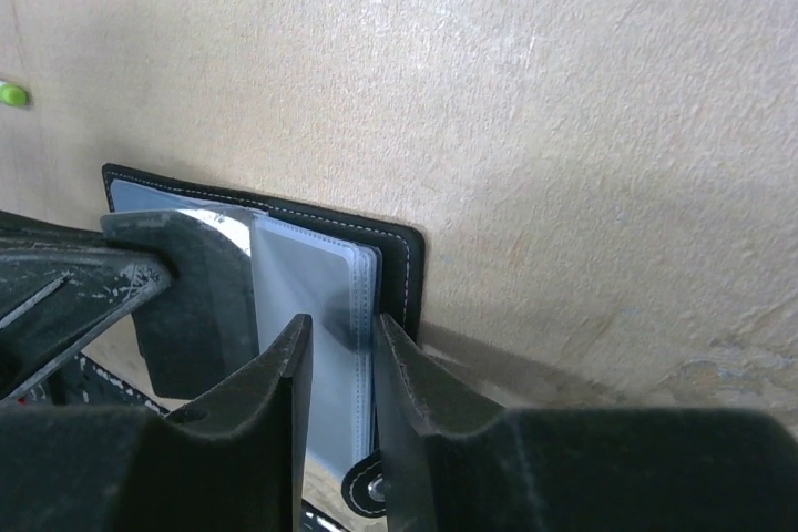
**After a quarter turn clockwise of the image, which of the green cap near (12, 95) or the sleeves near (361, 299) lies closer to the right edge?
A: the sleeves B: the green cap**
B

**To close the gap between the green cap near (12, 95) and the sleeves near (361, 299) by moving only the green cap near (12, 95), which way should the arm slide it in the image, left or right?
A: right B: left**
A

**If the gripper ignored the item closer to the image's bottom edge, which of the green cap near (12, 95) or the sleeves near (361, 299) would it pick?
A: the green cap B: the sleeves**
A

**Printed on a clear overhead transparency and flipped over, which side of the green cap near (12, 95) would the sleeves near (361, 299) show up on, left or right?
A: right B: left**
B

**Relative to the sleeves near (361, 299), does the green cap near (12, 95) belong to the foreground or the background of the shot?
A: the foreground B: the background**
B

